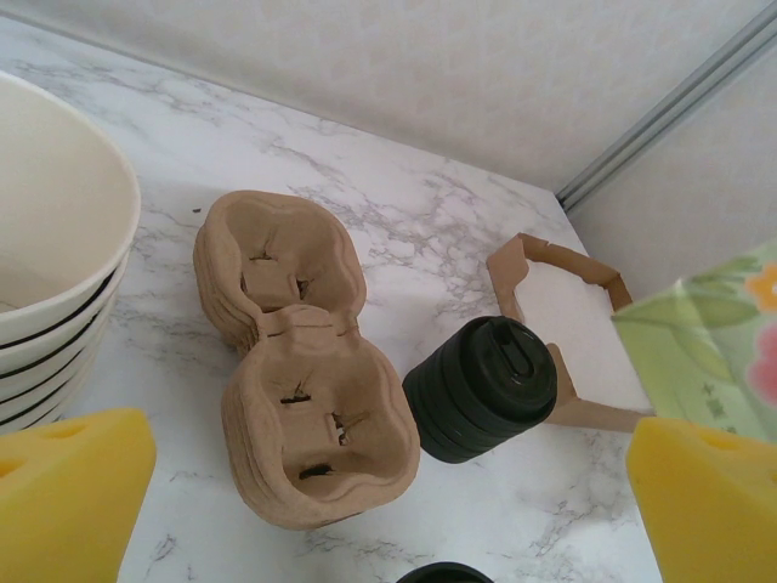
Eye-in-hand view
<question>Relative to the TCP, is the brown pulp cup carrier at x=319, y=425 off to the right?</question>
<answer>no</answer>
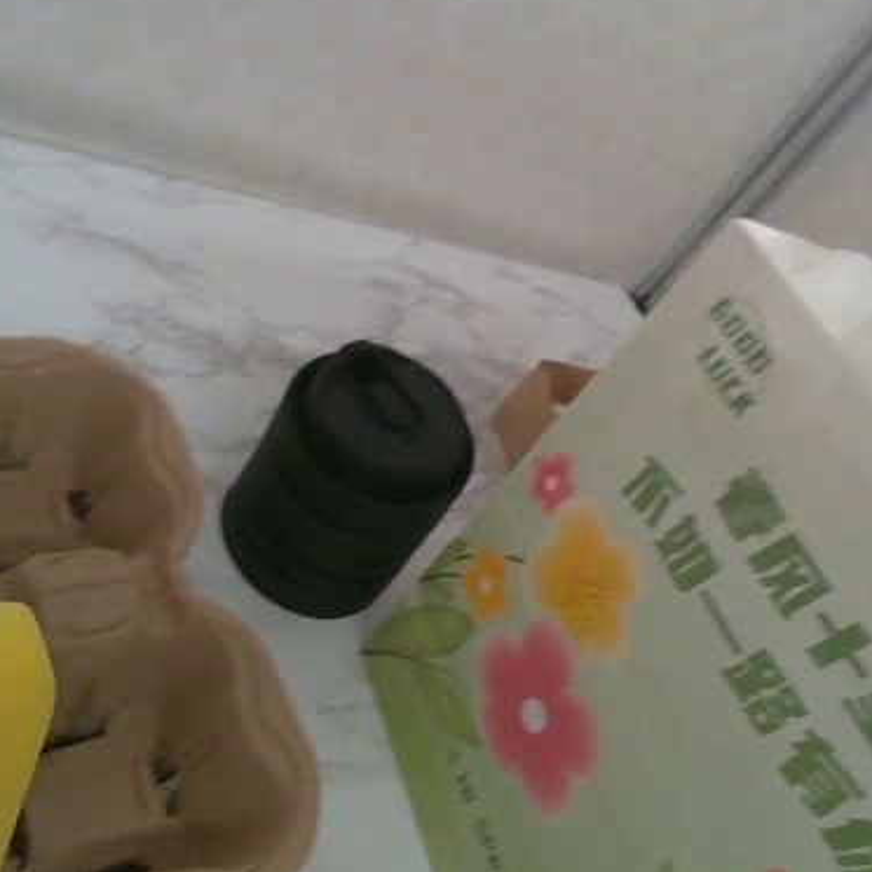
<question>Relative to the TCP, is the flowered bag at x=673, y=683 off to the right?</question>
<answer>yes</answer>
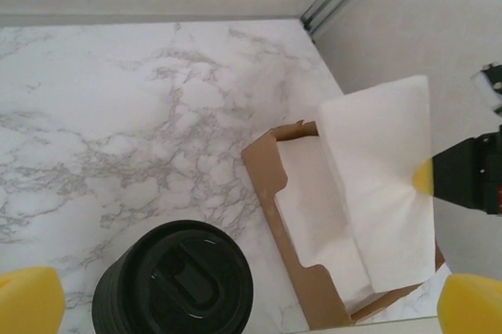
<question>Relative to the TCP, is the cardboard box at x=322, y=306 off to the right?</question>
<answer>yes</answer>
